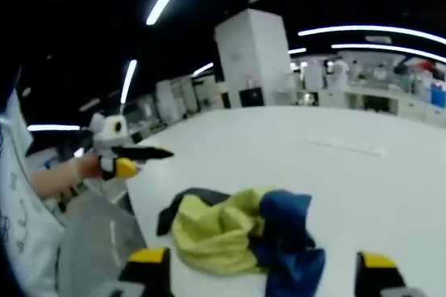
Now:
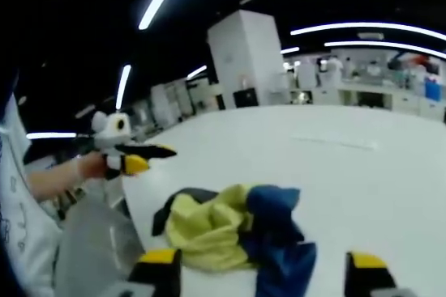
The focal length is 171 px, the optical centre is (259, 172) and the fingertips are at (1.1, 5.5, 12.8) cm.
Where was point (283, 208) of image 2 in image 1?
[295, 214]
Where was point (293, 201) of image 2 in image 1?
[305, 207]
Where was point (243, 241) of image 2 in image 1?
[254, 246]
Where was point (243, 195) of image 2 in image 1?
[256, 200]
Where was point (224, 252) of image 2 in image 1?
[233, 255]
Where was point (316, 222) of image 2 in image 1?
[326, 226]
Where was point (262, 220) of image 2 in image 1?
[274, 225]
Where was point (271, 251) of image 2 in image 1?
[282, 256]
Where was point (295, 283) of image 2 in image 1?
[304, 288]
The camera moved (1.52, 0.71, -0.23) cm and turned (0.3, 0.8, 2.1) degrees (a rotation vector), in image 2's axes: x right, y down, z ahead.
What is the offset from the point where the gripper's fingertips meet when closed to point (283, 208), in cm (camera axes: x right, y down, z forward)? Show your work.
Match in image 1: (295, 214)
Lens distortion: too large to triangulate
Estimated depth ≈ 18.9 cm
Right of the camera = (x − centre x) × depth / focal length = (283 − 259) × 18.9 / 171 = 2.7 cm
Down from the camera = (y − centre y) × depth / focal length = (208 − 172) × 18.9 / 171 = 4.0 cm
Offset = (right, down, depth) − fingertips = (2.7, 4.0, 18.9) − (1.1, 5.5, 12.8) = (1.6, -1.5, 6.1) cm
Is that point where the fingertips would close? no
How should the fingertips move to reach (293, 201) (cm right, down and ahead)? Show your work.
Match in image 1: (305, 207)
Lens distortion: too large to triangulate
Estimated depth ≈ 19.8 cm
Right of the camera = (x − centre x) × depth / focal length = (293 − 259) × 19.8 / 171 = 3.9 cm
Down from the camera = (y − centre y) × depth / focal length = (201 − 172) × 19.8 / 171 = 3.4 cm
Offset = (right, down, depth) − fingertips = (3.9, 3.4, 19.8) − (1.1, 5.5, 12.8) = (2.8, -2.1, 7.0) cm
Is that point where the fingertips would close? no
